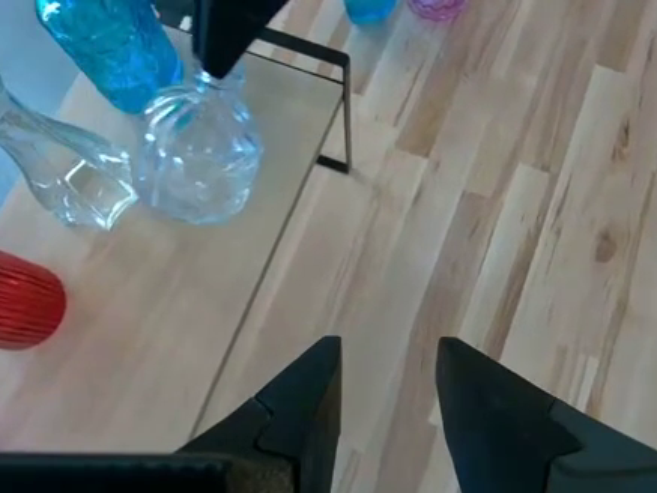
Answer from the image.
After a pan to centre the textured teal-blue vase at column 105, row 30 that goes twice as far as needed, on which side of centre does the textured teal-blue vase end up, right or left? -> right
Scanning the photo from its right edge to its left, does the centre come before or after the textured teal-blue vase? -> before
